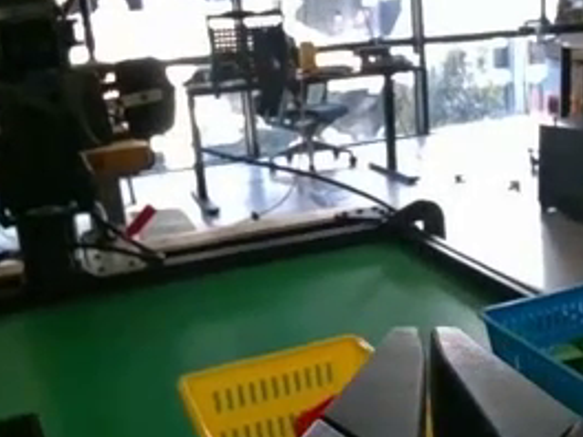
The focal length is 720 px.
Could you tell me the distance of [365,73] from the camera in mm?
3910

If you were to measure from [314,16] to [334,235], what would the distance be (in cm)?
336.3

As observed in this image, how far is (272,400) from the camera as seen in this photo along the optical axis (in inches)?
16.09

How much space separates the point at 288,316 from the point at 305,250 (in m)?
0.18

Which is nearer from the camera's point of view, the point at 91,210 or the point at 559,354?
the point at 559,354

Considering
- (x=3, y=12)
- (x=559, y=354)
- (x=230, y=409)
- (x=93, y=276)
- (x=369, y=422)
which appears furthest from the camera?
(x=93, y=276)

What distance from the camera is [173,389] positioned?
0.52 m

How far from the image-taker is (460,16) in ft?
13.53

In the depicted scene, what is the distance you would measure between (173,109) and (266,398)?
0.947 feet

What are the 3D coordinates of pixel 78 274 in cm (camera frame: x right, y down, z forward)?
(-20.5, 5.6, 73.2)

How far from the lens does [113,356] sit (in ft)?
1.94

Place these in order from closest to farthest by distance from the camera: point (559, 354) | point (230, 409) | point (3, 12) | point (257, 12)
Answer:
point (230, 409) < point (559, 354) < point (3, 12) < point (257, 12)

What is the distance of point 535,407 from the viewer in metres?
0.07

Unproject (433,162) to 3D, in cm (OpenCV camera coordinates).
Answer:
(80.8, -31.6, 404.0)

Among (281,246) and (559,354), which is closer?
(559,354)

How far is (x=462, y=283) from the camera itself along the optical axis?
660 mm

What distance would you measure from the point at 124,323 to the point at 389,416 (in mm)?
608

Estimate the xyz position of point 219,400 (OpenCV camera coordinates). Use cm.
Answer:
(-3.9, 10.0, 40.2)

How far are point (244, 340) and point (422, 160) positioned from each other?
142.28 inches

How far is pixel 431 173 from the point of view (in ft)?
13.02

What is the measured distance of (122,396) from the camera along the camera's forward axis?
52.5 cm

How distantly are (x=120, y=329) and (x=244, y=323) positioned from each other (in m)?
0.11

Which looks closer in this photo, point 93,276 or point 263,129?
point 93,276
